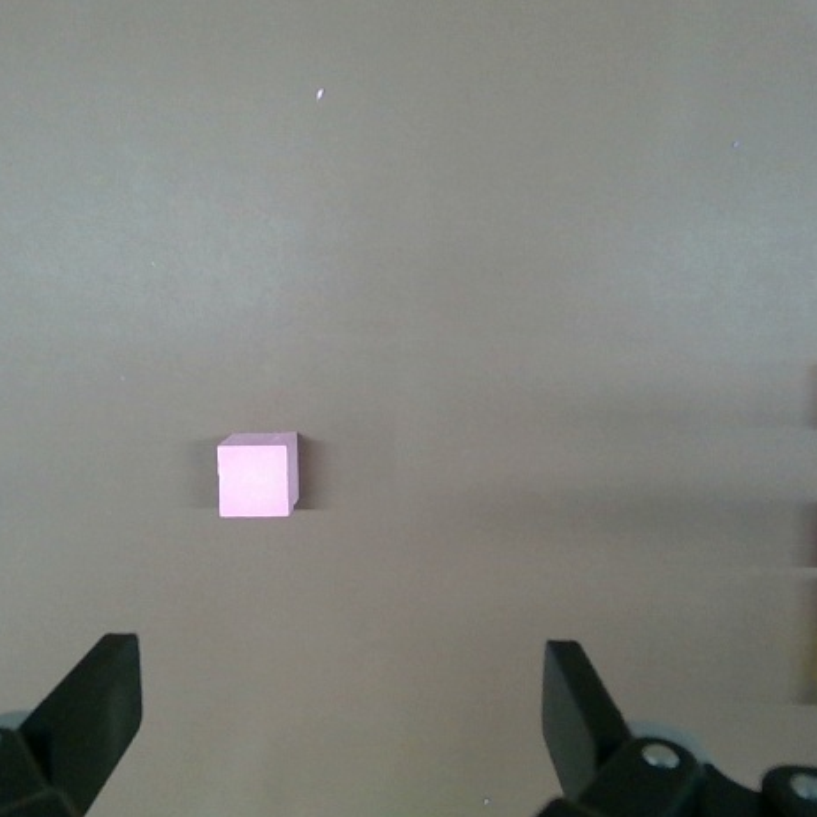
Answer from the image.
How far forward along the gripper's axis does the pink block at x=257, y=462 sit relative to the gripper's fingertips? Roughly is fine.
41 centimeters
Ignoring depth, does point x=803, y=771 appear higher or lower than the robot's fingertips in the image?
lower
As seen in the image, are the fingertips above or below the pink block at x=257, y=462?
below
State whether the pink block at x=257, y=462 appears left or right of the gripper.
left
